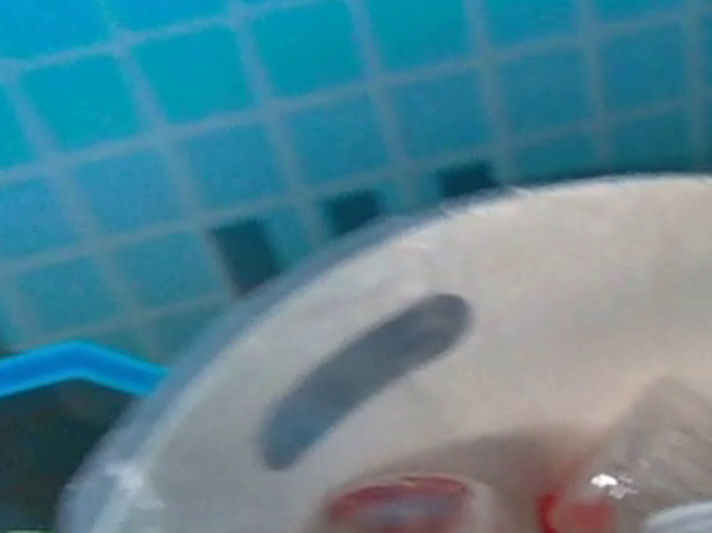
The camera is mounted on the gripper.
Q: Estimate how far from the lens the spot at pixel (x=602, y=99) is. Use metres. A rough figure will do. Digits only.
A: 0.32
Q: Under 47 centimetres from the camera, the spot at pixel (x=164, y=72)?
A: Yes
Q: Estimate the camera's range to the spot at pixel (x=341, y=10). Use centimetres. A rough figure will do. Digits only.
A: 29
